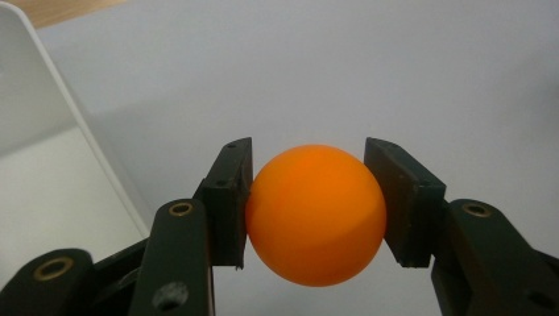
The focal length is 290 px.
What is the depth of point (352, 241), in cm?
7.8
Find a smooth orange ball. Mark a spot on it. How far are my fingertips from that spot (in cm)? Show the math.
Where the fingertips would meet: pixel (305, 163), depth ≈ 11.2 cm
Smooth orange ball: pixel (317, 208), depth ≈ 7.8 cm
Ahead = object depth - fingertip depth = 7.8 - 11.2 = -3.4 cm
Right of the fingertips ≈ 0.0 cm
Down from the fingertips ≈ 1.2 cm
Total distance = sqrt(ahead^2 + right^2 + down^2) = sqrt((-3.4)^2 + 0.0^2 + 1.2^2) = 3.6 cm
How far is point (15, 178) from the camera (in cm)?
20.1
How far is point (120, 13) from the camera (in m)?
0.289
